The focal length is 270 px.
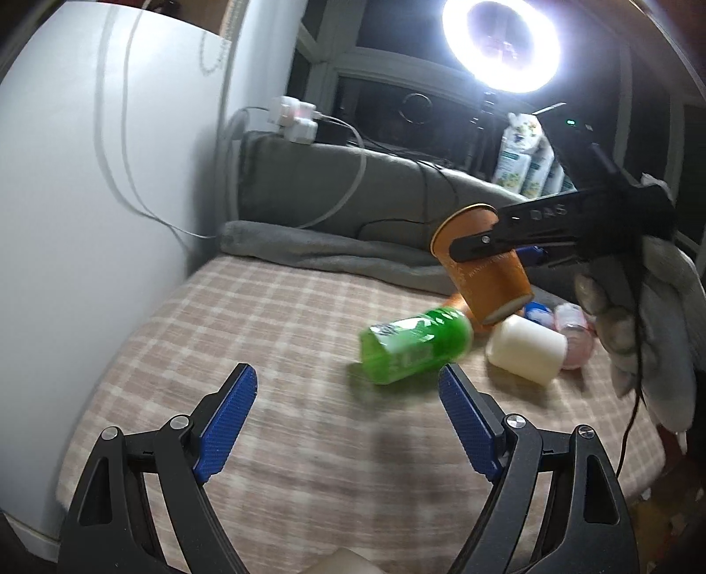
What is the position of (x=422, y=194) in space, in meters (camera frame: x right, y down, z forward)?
(0.121, -0.161, 0.407)

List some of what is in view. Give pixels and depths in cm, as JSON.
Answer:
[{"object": "white cup", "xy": [525, 349], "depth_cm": 27.1}, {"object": "pink container", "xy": [573, 335], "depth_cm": 29.6}, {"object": "checked cover", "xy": [273, 317], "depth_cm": 32.3}, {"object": "green bottle", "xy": [415, 344], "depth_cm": 25.0}]

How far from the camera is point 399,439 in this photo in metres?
0.214

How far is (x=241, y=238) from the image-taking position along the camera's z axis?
16.35 inches

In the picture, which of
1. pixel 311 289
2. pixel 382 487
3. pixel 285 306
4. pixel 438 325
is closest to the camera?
pixel 382 487

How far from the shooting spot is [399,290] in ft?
1.413

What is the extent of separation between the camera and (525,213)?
13.1 cm

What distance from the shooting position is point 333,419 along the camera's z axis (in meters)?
0.222

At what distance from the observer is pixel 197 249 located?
43.6cm

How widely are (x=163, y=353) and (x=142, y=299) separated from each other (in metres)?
0.128

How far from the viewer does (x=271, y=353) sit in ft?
0.901

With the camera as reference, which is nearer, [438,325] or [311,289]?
[438,325]

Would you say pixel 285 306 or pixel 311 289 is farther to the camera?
pixel 311 289

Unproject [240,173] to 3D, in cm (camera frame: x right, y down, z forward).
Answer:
(-18.5, -20.7, 40.9)

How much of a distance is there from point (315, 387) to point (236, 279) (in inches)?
8.50

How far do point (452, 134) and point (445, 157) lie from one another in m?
0.120

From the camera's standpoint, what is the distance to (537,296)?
42.3 centimetres

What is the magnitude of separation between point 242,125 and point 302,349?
456 mm
